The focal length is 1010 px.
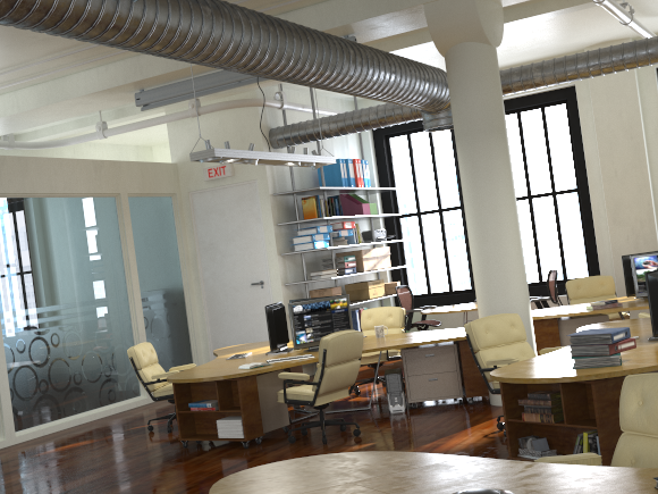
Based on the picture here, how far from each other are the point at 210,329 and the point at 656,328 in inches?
333

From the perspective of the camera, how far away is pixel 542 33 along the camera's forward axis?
48.3ft

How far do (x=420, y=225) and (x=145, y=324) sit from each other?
5892 mm

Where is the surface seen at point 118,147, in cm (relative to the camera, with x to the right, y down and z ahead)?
(-405, -193, 1909)

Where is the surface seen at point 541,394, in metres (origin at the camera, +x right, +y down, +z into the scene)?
(1.46, 1.04, 7.36)

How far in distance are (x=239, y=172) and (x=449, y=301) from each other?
487cm

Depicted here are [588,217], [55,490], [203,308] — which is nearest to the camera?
[55,490]

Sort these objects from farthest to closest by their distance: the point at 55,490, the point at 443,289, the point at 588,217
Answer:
1. the point at 443,289
2. the point at 588,217
3. the point at 55,490

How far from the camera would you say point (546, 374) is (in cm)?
718

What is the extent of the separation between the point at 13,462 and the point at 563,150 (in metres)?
16.3

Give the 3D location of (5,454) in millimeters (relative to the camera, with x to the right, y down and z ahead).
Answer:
(-3612, 2331, 10834)

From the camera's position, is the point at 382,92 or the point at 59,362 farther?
the point at 59,362

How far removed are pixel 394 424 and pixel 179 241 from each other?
629 cm

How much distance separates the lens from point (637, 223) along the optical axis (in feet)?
53.4

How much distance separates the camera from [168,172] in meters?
15.3

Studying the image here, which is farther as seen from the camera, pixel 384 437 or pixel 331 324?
pixel 331 324

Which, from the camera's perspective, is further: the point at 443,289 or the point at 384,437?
the point at 443,289

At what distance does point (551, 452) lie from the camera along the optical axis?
7504 millimetres

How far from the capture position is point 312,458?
16.5ft

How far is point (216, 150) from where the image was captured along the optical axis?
10131mm

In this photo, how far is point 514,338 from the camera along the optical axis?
938 centimetres

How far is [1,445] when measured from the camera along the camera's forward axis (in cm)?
1134

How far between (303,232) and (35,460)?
20.0 ft
